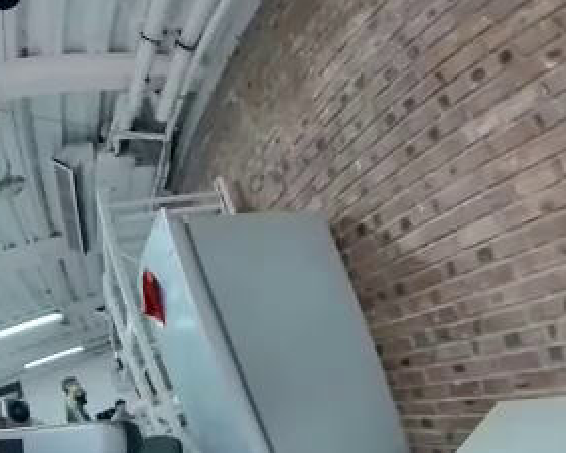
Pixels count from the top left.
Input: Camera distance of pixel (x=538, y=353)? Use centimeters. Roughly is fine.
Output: 58
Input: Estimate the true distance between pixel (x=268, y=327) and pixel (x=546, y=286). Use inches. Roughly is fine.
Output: 28
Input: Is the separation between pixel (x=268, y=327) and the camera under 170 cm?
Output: yes
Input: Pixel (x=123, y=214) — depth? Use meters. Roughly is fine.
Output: 1.38
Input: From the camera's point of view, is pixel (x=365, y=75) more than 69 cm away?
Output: yes
